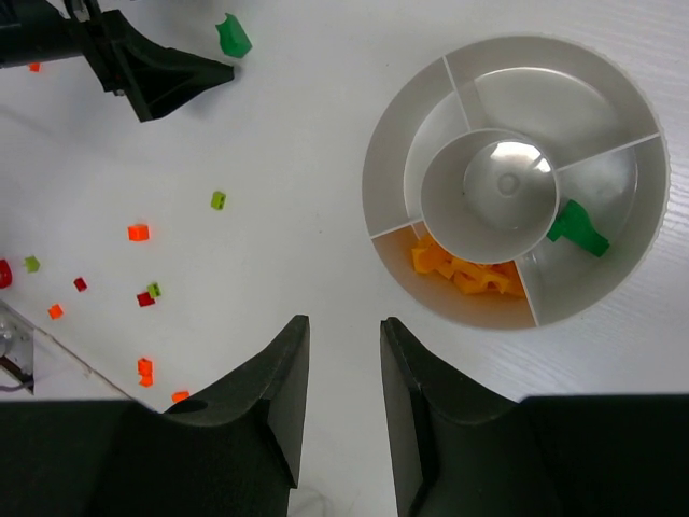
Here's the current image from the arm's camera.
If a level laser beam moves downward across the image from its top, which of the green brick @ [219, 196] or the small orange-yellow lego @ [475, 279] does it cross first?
The green brick.

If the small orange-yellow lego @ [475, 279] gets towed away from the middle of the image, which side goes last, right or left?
Left.

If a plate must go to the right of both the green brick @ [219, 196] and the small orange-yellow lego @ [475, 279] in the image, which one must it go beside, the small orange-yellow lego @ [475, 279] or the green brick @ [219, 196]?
The small orange-yellow lego.

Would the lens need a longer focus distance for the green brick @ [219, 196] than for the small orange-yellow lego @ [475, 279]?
Yes.

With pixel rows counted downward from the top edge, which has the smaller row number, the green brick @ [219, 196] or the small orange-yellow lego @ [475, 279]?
The green brick.

